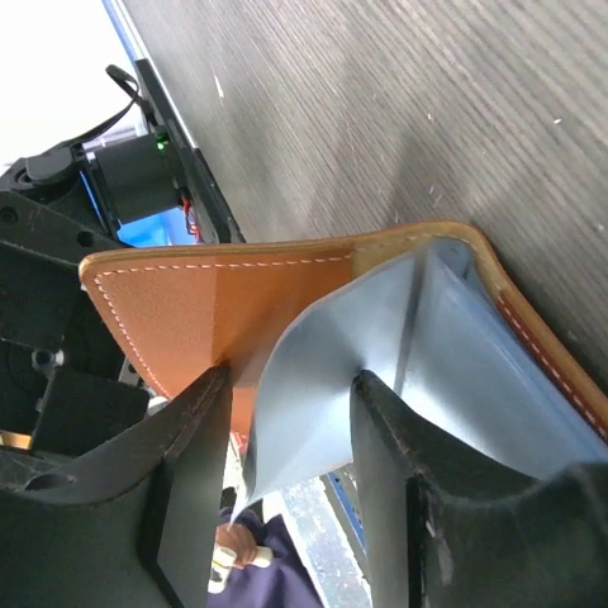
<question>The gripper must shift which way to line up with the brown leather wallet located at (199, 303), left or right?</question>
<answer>Left.</answer>
